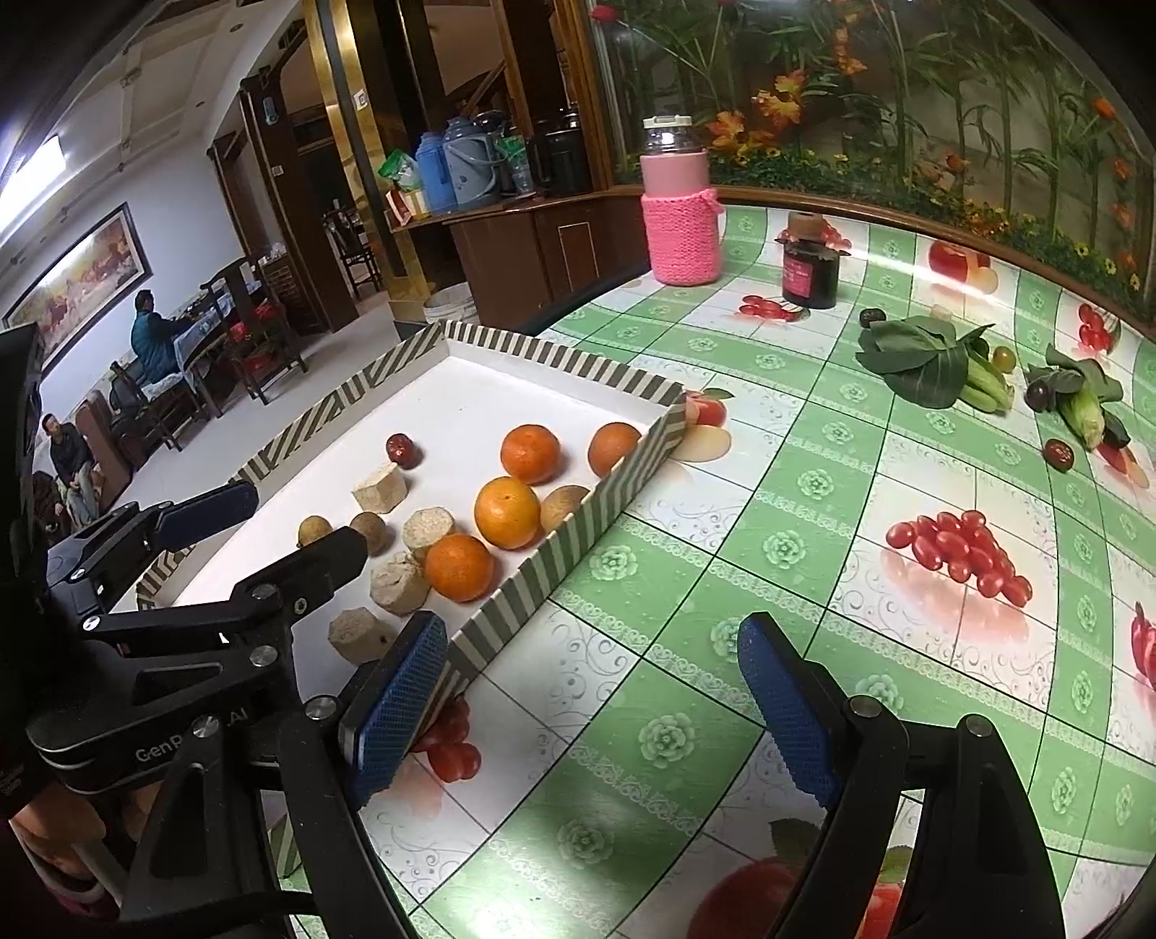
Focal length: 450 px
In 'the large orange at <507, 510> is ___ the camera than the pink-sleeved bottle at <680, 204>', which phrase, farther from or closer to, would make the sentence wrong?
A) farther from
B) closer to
A)
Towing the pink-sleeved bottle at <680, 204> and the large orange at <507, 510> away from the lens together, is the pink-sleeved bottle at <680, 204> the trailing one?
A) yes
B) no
B)
